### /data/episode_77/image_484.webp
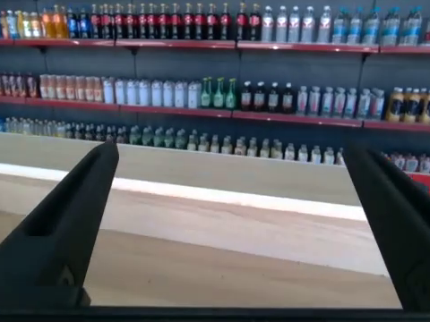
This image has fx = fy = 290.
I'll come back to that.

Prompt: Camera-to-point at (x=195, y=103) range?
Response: 181 centimetres

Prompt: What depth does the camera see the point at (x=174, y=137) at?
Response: 202 centimetres

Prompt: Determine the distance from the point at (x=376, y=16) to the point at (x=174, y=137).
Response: 133 centimetres

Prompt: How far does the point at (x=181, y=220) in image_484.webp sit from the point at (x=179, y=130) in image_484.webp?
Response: 147 centimetres

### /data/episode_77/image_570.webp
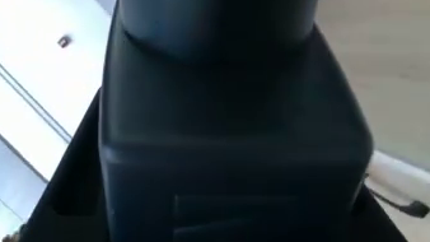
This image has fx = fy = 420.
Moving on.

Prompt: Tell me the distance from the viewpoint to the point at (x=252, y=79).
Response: 6 centimetres

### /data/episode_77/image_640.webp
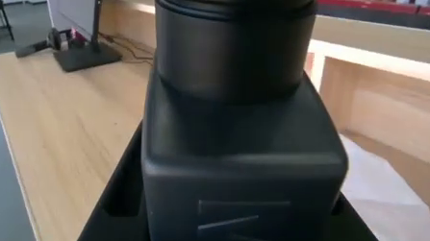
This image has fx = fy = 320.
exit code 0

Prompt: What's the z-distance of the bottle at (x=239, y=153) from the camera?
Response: 6 centimetres

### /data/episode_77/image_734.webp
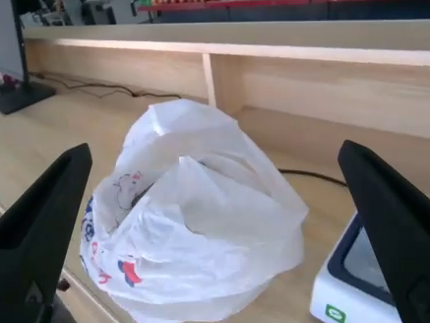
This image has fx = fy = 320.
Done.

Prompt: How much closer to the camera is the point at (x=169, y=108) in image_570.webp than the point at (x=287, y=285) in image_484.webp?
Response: 41 centimetres

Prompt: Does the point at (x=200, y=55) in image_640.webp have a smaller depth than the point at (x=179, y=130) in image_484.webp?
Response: yes

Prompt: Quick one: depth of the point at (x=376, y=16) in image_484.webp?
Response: 148 centimetres

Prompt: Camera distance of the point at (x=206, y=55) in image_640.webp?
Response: 6 centimetres

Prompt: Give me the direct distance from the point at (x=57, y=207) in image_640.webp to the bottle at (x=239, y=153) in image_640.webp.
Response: 43 centimetres

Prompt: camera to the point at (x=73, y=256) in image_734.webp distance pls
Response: 44 centimetres

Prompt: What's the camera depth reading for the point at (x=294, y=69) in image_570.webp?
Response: 7 centimetres

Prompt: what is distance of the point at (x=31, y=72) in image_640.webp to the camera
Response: 89 centimetres

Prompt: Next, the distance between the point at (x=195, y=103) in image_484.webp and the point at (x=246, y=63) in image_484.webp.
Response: 38 centimetres

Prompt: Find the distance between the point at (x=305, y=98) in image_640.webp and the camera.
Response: 7 centimetres

